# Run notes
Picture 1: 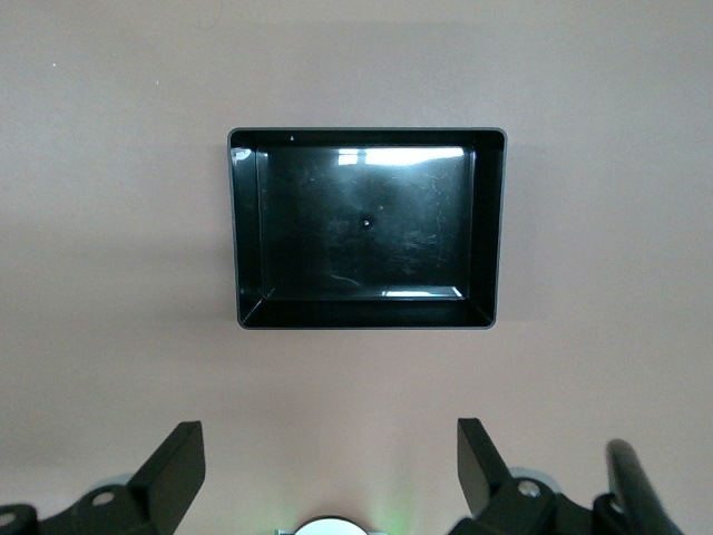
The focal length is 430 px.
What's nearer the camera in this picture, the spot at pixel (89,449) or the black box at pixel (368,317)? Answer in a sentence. Pretty sure it's the black box at pixel (368,317).
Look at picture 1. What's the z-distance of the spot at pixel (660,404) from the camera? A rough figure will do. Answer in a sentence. The spot at pixel (660,404) sits about 67 centimetres away.
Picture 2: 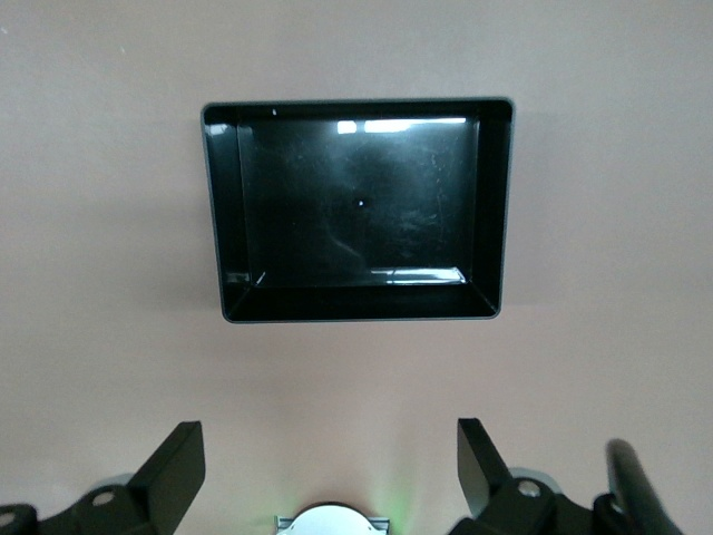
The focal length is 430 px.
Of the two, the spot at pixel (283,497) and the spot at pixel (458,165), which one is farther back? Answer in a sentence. The spot at pixel (283,497) is more distant.
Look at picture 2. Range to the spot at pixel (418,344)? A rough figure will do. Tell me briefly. About 62 centimetres.
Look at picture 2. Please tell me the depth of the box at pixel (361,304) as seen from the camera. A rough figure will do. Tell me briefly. About 54 centimetres.
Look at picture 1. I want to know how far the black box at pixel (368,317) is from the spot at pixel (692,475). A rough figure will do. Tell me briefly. Best guess: 60 centimetres.
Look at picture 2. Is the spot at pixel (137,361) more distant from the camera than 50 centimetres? Yes
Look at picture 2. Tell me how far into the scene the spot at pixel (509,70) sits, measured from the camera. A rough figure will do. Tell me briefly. 52 centimetres.
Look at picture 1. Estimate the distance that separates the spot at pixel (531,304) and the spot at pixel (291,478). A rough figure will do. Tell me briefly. Roughly 47 centimetres.
